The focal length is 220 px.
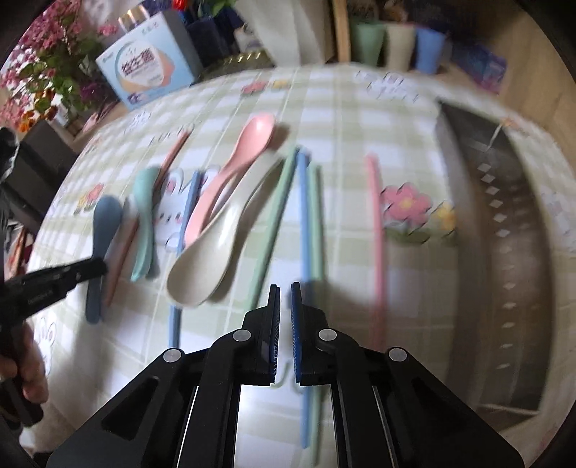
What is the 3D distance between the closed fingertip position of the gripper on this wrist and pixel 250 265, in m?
0.041

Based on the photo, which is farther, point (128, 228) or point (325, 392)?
point (128, 228)

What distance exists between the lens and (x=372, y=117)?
0.207m

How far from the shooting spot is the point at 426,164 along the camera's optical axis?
16.8cm

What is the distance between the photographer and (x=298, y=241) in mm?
157

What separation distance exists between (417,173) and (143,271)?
25.1cm

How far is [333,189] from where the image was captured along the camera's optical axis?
6.76 inches

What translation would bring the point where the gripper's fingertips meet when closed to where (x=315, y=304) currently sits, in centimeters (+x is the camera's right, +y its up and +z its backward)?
(1.8, -0.4, -0.6)

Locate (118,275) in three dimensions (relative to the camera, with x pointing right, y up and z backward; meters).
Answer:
(-0.164, -0.036, -0.174)

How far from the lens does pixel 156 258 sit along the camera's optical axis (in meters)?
0.174

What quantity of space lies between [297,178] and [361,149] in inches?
2.67

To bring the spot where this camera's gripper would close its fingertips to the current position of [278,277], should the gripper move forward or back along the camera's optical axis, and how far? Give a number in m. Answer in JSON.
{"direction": "forward", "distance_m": 0.019}

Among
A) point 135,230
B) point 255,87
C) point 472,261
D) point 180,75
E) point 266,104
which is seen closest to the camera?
point 472,261

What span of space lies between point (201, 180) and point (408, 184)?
192 millimetres

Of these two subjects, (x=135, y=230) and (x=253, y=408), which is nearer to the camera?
(x=253, y=408)

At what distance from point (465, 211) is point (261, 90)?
0.303 metres

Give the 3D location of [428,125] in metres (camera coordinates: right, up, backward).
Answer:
(0.167, 0.131, -0.192)

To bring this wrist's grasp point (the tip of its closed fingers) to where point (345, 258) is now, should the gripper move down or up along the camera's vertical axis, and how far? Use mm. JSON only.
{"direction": "up", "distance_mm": 24}

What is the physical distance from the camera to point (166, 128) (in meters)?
0.282

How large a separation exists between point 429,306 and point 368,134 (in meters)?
0.168

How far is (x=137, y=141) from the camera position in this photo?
29.1cm

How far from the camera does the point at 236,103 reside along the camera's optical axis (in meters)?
0.268

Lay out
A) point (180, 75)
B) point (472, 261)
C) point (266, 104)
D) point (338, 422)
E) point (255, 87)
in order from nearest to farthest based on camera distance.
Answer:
1. point (338, 422)
2. point (472, 261)
3. point (266, 104)
4. point (255, 87)
5. point (180, 75)

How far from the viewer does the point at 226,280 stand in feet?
0.501

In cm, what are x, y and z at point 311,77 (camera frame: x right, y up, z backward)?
(4.2, 24.6, -27.2)

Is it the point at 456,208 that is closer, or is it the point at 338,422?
the point at 338,422

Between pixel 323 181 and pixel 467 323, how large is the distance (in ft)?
0.491
